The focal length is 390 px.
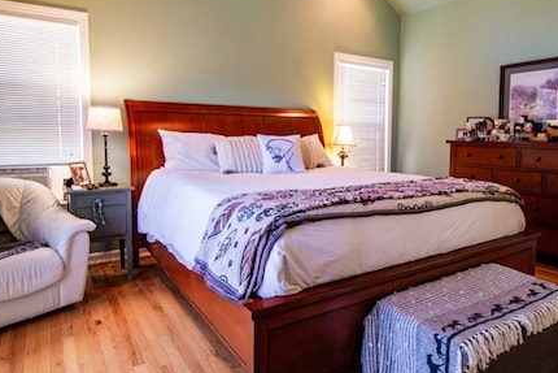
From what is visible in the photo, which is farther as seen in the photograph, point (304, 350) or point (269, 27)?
point (269, 27)

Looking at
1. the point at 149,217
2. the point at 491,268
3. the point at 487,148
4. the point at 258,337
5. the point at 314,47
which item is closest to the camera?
the point at 258,337

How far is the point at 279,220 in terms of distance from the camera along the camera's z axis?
159cm

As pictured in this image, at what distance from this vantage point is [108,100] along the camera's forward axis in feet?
11.4

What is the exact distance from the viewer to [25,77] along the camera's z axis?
318cm

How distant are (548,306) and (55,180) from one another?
351cm

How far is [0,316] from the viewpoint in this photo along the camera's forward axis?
7.54 ft

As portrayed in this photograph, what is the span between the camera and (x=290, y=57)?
14.3ft

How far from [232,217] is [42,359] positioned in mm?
1273

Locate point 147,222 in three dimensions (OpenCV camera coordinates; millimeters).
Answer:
(-1045, 286, 3179)

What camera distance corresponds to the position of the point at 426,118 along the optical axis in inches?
196

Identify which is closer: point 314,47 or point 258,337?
point 258,337

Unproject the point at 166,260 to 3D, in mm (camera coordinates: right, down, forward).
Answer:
(-790, 520, 2827)

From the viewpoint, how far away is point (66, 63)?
3.31 m

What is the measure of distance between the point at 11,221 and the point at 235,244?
6.79 feet

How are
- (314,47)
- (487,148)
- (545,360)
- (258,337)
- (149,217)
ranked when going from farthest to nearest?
(314,47)
(487,148)
(149,217)
(545,360)
(258,337)

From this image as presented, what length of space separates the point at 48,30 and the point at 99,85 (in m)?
0.54

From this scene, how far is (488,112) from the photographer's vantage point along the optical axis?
4.27m

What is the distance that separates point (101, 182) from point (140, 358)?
182cm

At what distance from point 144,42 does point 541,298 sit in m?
3.50

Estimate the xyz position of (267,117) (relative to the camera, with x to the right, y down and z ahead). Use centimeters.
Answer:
(-11, -74, 419)

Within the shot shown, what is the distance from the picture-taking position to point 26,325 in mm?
2447
